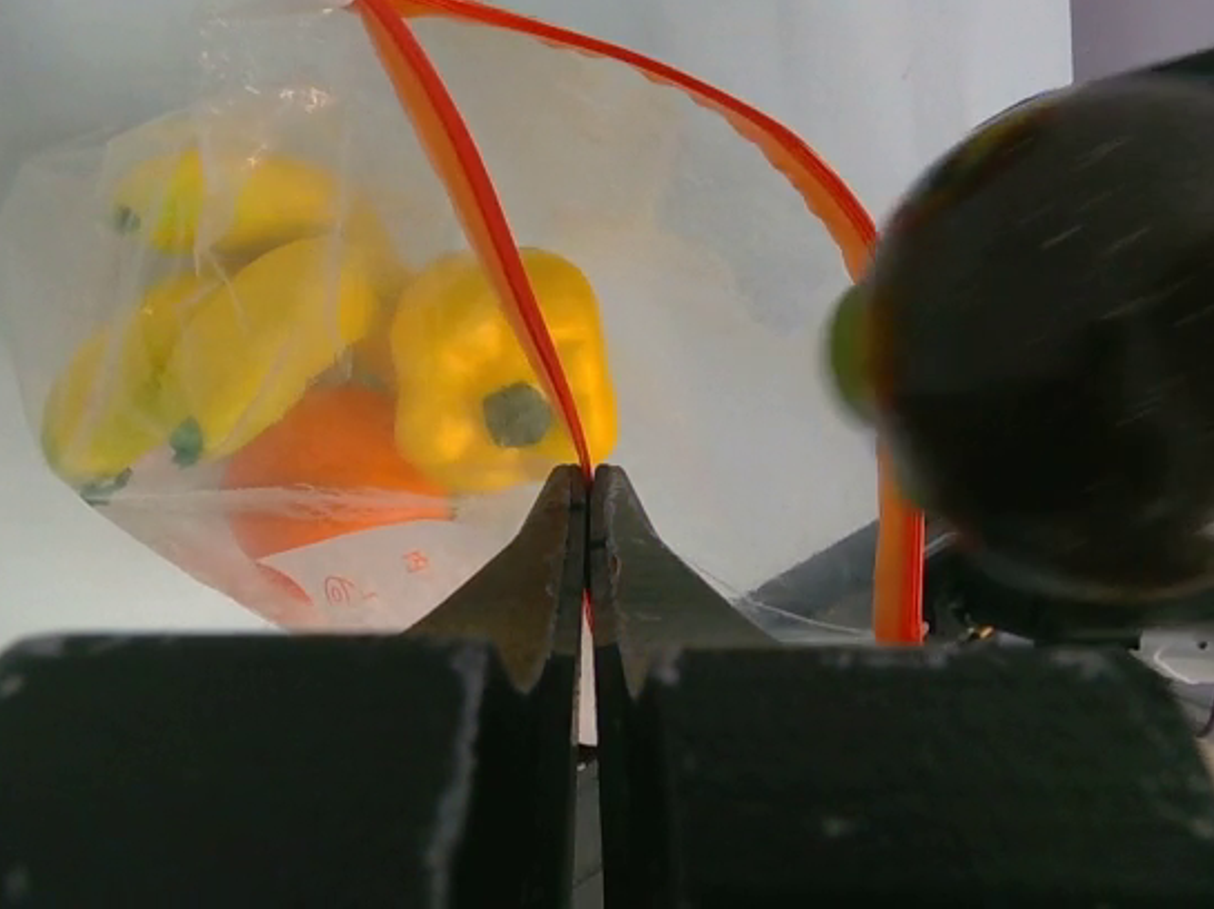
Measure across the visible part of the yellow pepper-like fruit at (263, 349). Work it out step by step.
Real size: about 3.4 cm
Edges: (213, 297), (303, 390)
Apparent size = sqrt((303 - 213)^2 + (390 - 297)^2) = 129 px
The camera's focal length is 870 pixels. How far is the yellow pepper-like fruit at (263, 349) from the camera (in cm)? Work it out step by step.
Depth = focal length * real size / apparent size = 870 * 3.4 / 129 = 22.9 cm
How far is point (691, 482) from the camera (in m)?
0.49
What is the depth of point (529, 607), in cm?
8.8
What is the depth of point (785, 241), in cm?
52.2
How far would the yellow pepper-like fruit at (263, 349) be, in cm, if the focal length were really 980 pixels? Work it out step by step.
Depth = focal length * real size / apparent size = 980 * 3.4 / 129 = 25.8 cm
